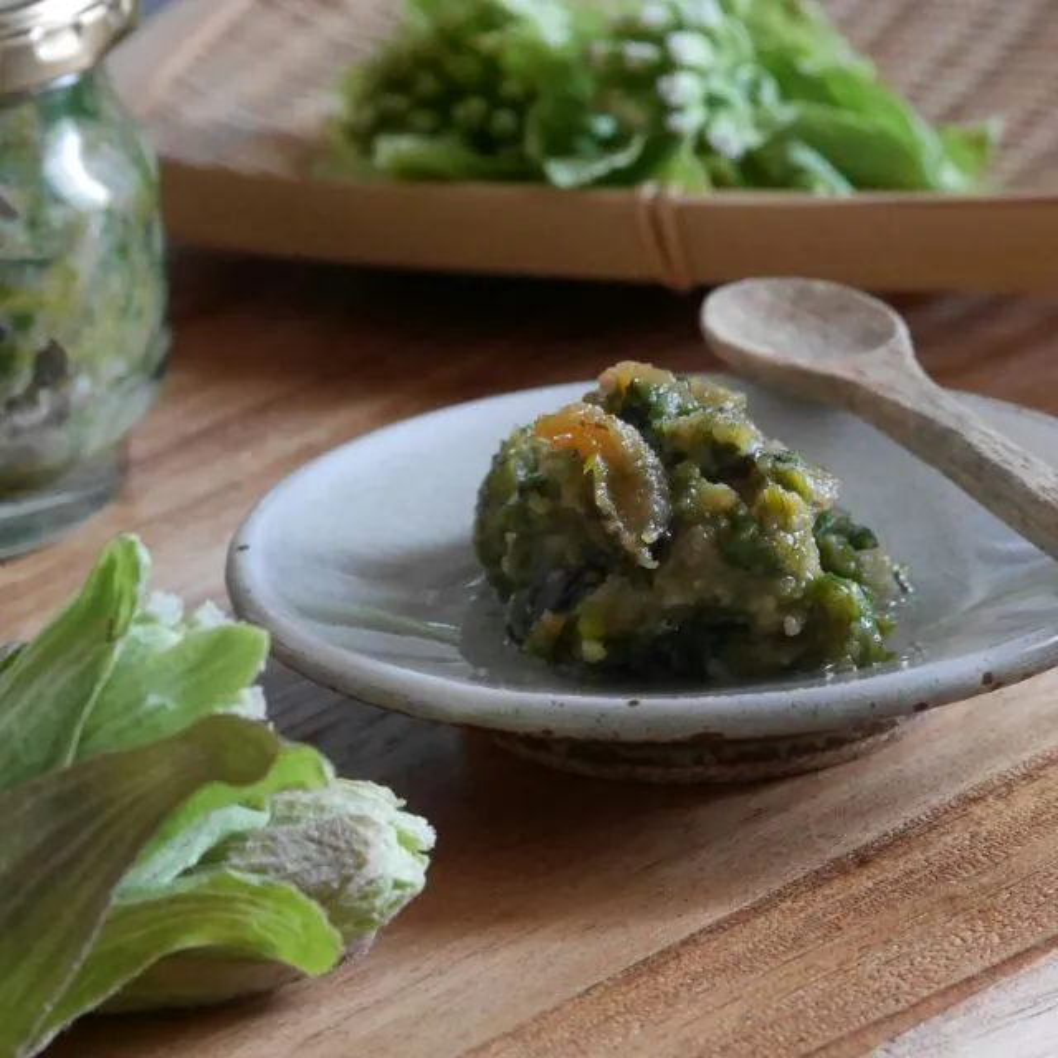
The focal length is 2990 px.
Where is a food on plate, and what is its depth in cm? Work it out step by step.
Position in the image: (676, 541)
Endpoints: (485, 481), (895, 607)
Size in the image = √((895 − 485)² + (607 − 481)²) = 429 px
Actual size ≈ 5.2 cm
Depth = focal length × actual size / size in the image = 2990 × 5.2 / 429 = 36.2 cm
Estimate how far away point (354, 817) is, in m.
0.33
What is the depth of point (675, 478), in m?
0.36
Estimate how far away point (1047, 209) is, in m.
0.47
